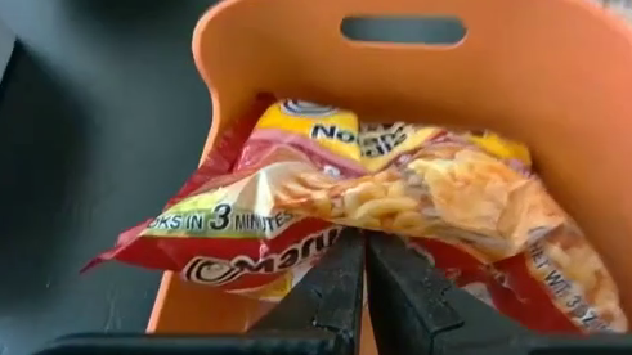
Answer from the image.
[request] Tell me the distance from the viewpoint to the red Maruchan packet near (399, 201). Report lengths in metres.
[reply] About 0.103 metres.
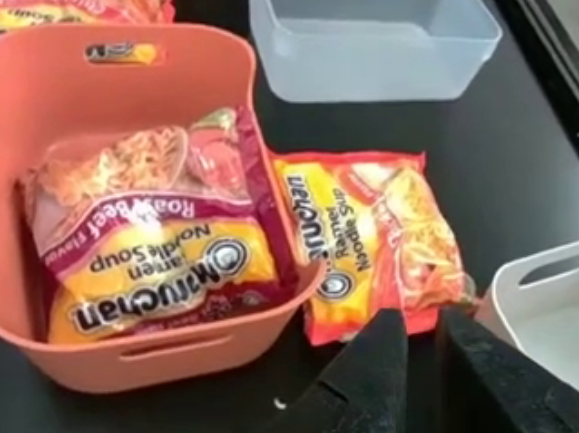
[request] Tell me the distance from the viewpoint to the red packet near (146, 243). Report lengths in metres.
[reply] About 0.293 metres.
